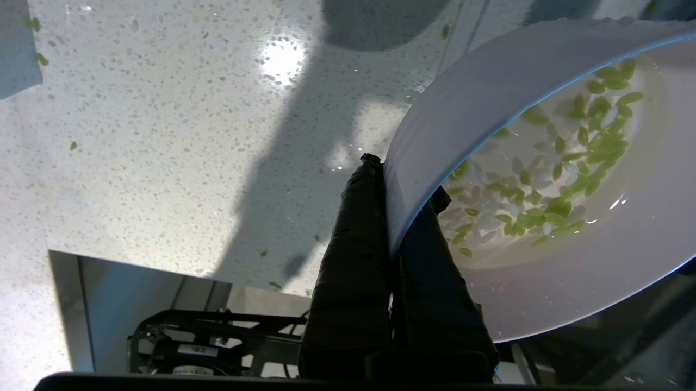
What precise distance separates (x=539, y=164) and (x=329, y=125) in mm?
181

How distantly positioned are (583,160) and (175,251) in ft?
1.144

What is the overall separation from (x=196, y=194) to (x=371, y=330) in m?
0.285

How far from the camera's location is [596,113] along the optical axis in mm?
133

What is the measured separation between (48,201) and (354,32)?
30.0 cm

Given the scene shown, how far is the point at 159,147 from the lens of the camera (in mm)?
288

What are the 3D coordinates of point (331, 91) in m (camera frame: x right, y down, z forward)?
(-0.013, -0.084, 0.277)

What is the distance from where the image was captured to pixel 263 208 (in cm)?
33.4

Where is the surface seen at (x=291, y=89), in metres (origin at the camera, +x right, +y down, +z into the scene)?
(-0.044, -0.084, 0.273)

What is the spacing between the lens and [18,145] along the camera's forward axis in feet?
0.901

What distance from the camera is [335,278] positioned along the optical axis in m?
0.084

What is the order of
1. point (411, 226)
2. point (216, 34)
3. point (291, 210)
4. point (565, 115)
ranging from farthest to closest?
point (291, 210) → point (216, 34) → point (565, 115) → point (411, 226)

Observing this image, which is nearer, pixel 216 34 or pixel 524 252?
pixel 524 252

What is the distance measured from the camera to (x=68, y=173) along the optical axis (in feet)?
0.961

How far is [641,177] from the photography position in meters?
0.141

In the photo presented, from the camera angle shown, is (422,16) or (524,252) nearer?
(524,252)

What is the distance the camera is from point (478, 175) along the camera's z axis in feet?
0.489

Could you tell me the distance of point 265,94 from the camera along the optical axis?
27.2 cm

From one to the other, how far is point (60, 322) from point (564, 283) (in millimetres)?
506

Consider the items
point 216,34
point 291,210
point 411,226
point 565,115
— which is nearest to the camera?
point 411,226

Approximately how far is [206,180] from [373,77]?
0.167 m

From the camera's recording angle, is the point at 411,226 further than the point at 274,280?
No

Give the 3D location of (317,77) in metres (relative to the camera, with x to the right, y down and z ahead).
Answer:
(-0.024, -0.093, 0.270)
